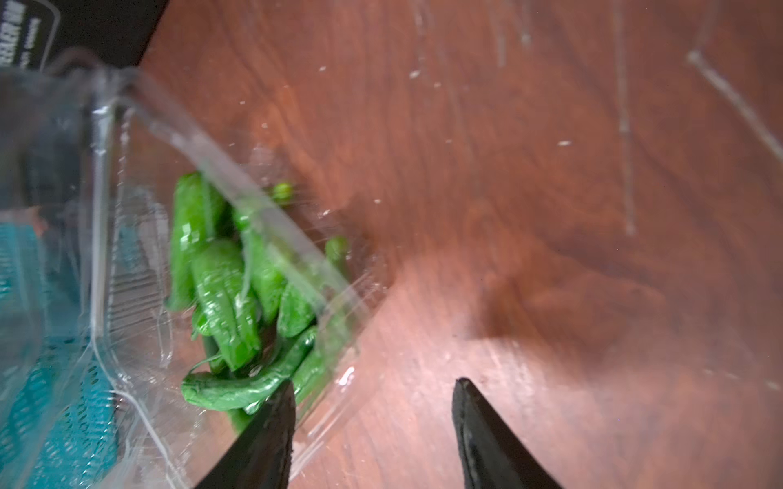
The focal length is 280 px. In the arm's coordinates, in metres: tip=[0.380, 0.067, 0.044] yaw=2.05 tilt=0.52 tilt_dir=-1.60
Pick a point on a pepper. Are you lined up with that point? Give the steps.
Pepper: pixel (199, 202)
Spot straight below the gripper: (417, 350)
Offset right in the image ≈ -0.100 m
Offset up in the image ≈ 0.059 m
Image right, in the arm's axes = (cos(yaw), sin(yaw)) = (cos(2.05), sin(2.05)) = (-0.461, 0.887)
Image up, in the arm's axes = (-sin(yaw), cos(yaw)) = (-0.887, -0.461)
Move = offset right * image right + offset up * image up = -0.100 * (-0.461, 0.887) + 0.059 * (-0.887, -0.461) = (-0.006, -0.116) m
New position = tip + move = (0.380, 0.067) + (-0.006, -0.116) = (0.374, -0.049) m
Distance to move = sqrt((-0.006)^2 + (-0.116)^2) = 0.116 m
Lined up (within 0.02 m)? 0.116 >= 0.02, so no
